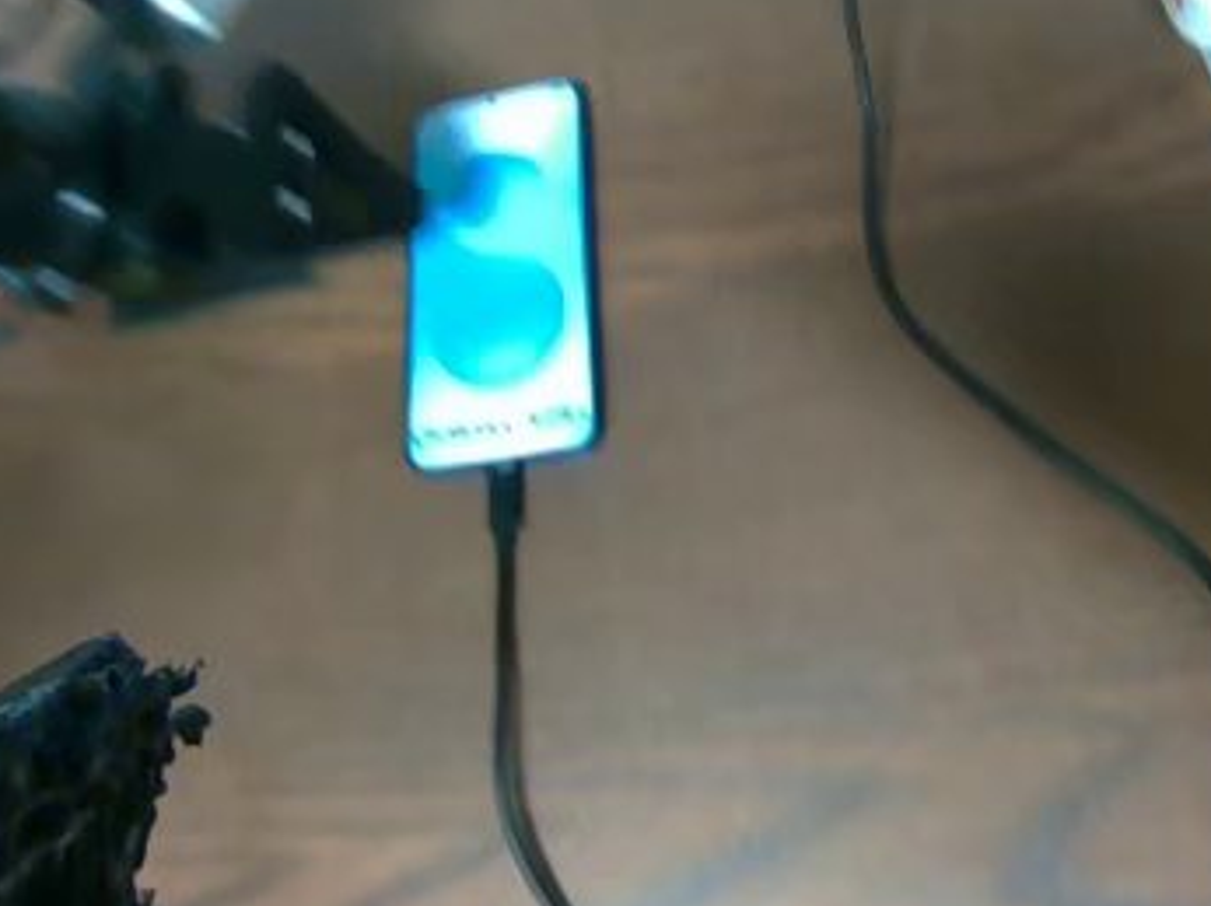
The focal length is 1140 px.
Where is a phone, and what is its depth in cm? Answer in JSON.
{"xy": [505, 330], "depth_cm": 43.0}
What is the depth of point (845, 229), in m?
0.424
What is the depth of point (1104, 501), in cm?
36.5
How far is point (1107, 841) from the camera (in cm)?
32.9
